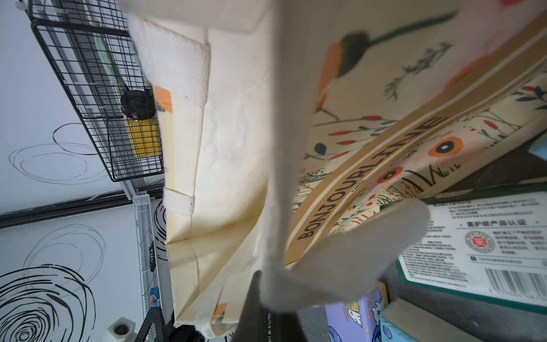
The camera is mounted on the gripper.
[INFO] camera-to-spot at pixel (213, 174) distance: 15 cm
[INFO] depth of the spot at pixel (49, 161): 50 cm
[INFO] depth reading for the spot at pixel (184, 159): 14 cm
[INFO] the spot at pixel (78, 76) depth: 33 cm
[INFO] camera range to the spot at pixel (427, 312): 26 cm
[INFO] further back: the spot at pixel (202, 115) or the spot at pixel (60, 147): The spot at pixel (60, 147)
